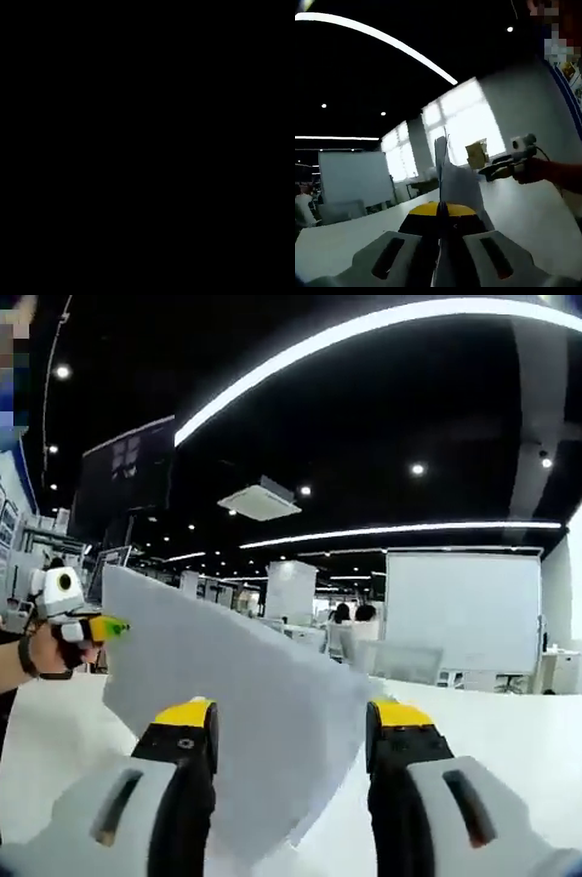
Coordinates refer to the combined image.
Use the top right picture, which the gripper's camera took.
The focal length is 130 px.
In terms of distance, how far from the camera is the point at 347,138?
337.7 centimetres

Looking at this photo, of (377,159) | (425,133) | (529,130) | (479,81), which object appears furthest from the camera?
(425,133)

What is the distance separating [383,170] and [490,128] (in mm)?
2057

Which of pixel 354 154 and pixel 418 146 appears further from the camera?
pixel 418 146

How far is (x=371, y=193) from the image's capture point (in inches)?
45.73

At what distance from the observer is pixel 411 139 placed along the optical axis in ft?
11.948

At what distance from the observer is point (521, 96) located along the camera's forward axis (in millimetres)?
1946

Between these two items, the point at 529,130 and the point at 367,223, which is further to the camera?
the point at 529,130

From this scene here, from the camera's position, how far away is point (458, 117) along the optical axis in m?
2.796

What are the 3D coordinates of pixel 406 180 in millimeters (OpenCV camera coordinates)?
(-967, 1108, 3618)

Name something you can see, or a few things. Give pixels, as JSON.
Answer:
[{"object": "paper", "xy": [446, 173]}, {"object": "table", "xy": [356, 239]}]

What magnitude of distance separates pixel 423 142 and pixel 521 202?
307.3 cm

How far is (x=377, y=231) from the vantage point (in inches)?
18.40

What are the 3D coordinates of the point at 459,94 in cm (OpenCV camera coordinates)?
(48.4, -116.2, 279.2)

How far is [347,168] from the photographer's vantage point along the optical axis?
100.4cm

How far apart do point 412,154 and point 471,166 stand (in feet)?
7.419

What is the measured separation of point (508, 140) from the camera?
7.032 ft

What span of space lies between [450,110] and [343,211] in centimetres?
280.1
